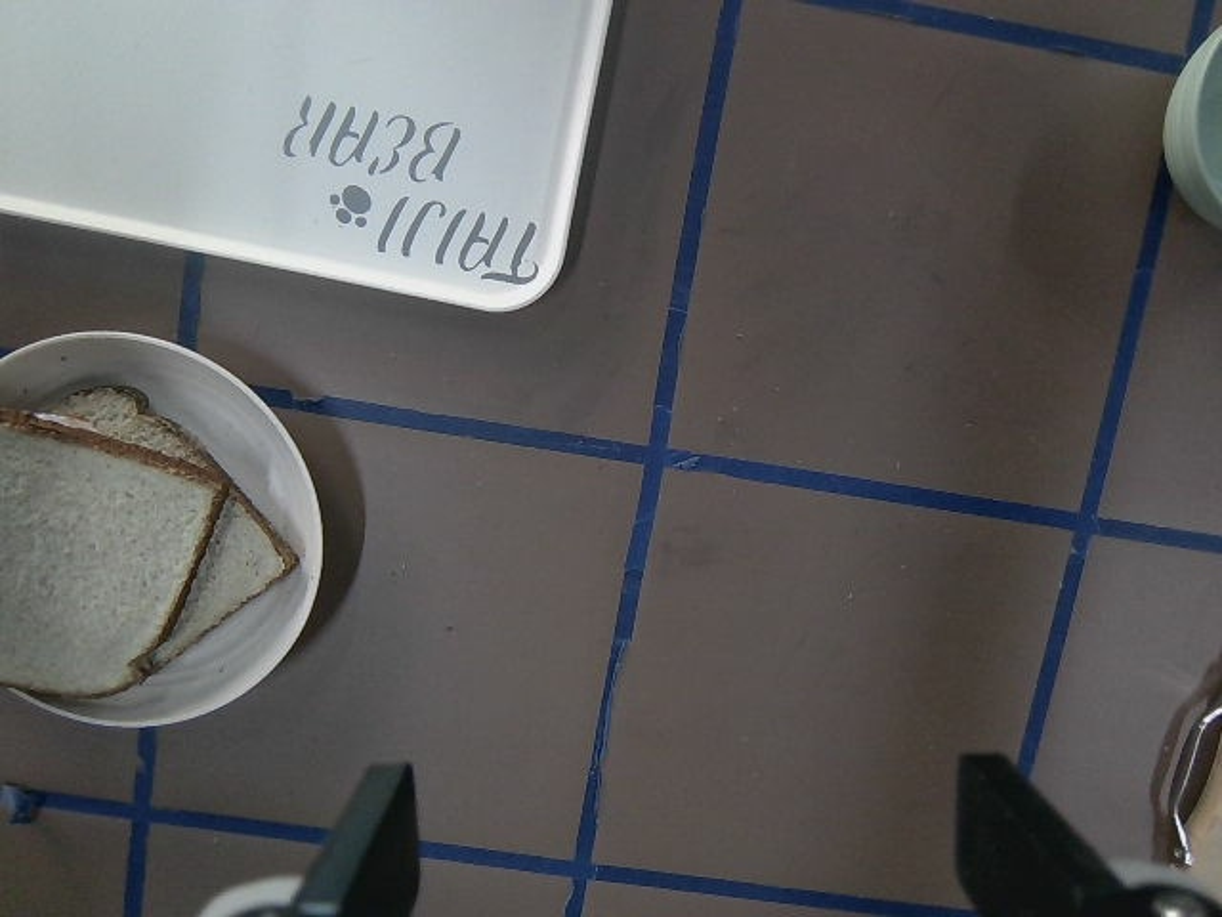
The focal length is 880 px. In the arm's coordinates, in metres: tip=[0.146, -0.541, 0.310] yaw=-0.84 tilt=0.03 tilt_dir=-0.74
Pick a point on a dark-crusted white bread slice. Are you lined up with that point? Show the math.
Dark-crusted white bread slice: pixel (107, 520)
Spot straight below the gripper: (621, 515)
Gap right in the image ≈ -0.256 m
Gap up in the image ≈ 0.008 m
Image right, in the arm's axes = (cos(yaw), sin(yaw)) = (cos(-0.84), sin(-0.84)) = (0.667, -0.745)
Image up, in the arm's axes = (-sin(yaw), cos(yaw)) = (0.745, 0.667)
Move = gap right * image right + gap up * image up = -0.256 * (0.667, -0.745) + 0.008 * (0.745, 0.667) = (-0.165, 0.196) m
New position = tip + move = (0.146, -0.541) + (-0.165, 0.196) = (-0.019, -0.345) m
Distance to move = sqrt((-0.165)^2 + 0.196^2) = 0.256 m
Lined up (within 0.02 m)? 0.256 >= 0.02, so no
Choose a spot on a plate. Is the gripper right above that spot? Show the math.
Plate: pixel (201, 396)
Spot straight below the gripper: (621, 515)
Gap right in the image ≈ -0.210 m
Gap up in the image ≈ 0.069 m
Image right, in the arm's axes = (cos(yaw), sin(yaw)) = (cos(-0.84), sin(-0.84)) = (0.667, -0.745)
Image up, in the arm's axes = (-sin(yaw), cos(yaw)) = (0.745, 0.667)
Move = gap right * image right + gap up * image up = -0.210 * (0.667, -0.745) + 0.069 * (0.745, 0.667) = (-0.089, 0.202) m
New position = tip + move = (0.146, -0.541) + (-0.089, 0.202) = (0.057, -0.339) m
Distance to move = sqrt((-0.089)^2 + 0.202^2) = 0.221 m
Lined up (within 0.02 m)? 0.221 >= 0.02, so no
